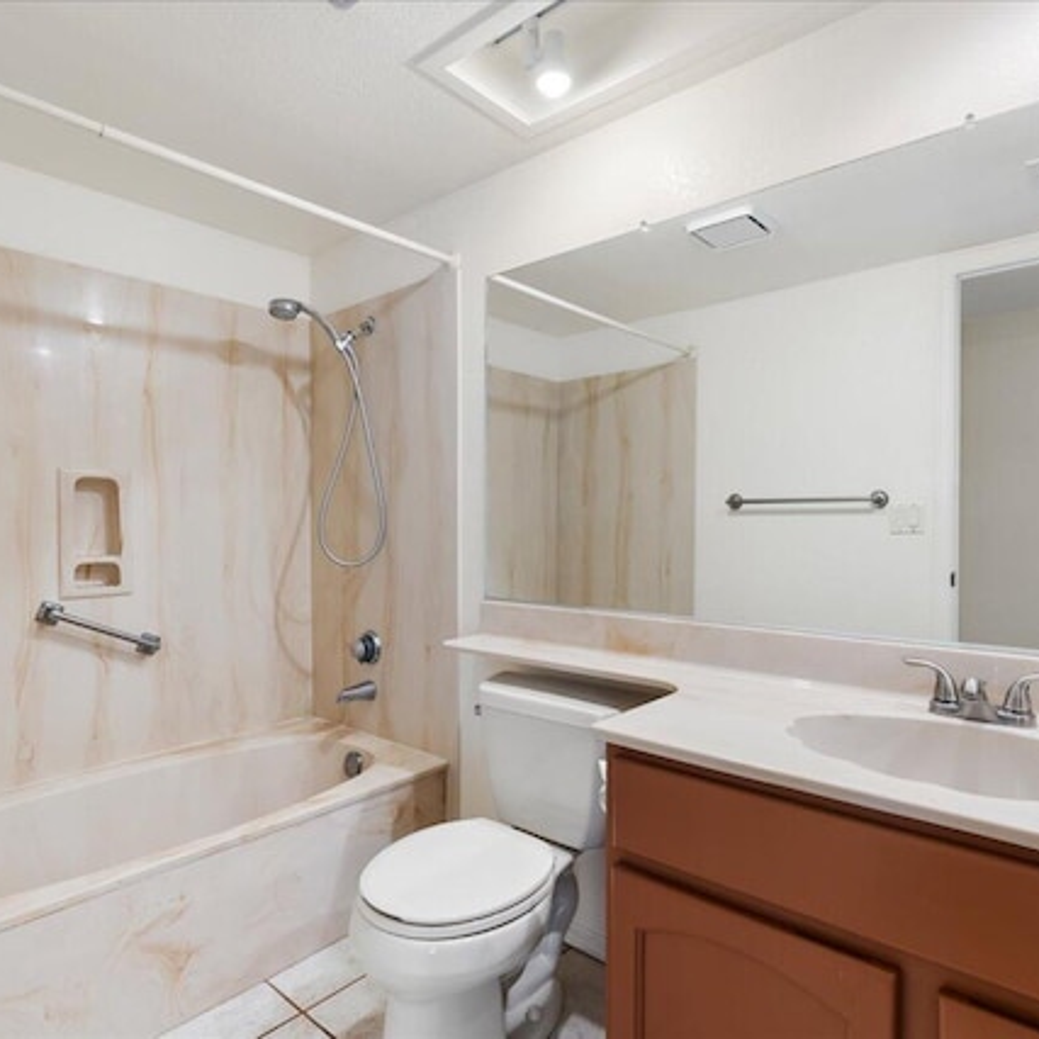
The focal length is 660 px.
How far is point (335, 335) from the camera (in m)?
2.20
